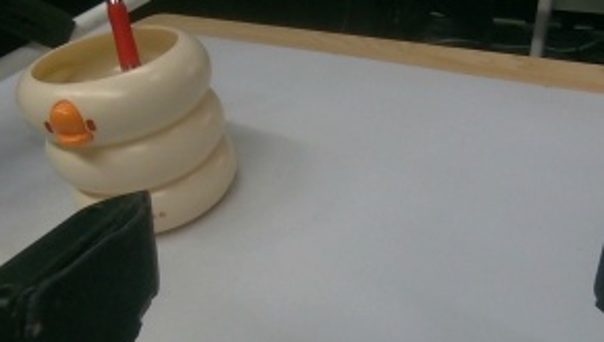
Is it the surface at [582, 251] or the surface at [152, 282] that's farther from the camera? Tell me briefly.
Looks like the surface at [582, 251].
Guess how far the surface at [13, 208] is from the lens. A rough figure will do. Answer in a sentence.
I'd estimate 32cm.
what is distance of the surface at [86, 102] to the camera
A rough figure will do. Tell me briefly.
22cm.
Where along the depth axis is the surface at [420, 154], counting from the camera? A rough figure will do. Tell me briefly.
Somewhere near 30cm.
